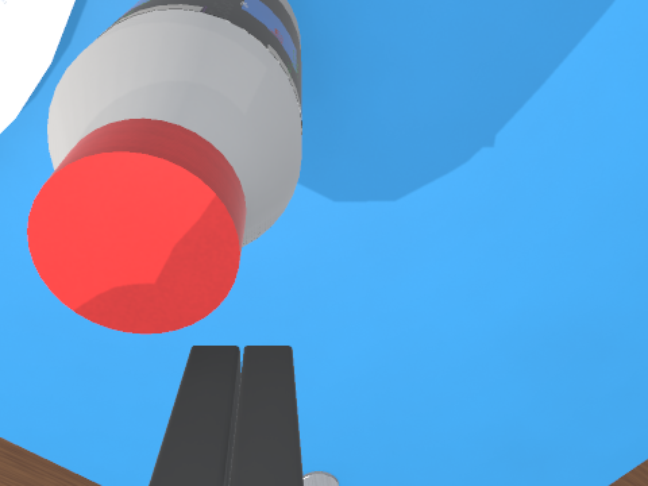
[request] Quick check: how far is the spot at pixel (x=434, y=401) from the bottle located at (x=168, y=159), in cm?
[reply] 20.8cm
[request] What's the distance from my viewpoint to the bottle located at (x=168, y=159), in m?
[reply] 0.088m
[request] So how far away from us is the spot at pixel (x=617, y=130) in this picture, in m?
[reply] 0.215m
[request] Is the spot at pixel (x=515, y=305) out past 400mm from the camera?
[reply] no
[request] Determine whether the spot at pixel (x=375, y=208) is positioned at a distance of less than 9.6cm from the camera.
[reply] no
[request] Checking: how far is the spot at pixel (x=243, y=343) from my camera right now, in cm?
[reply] 25.3cm
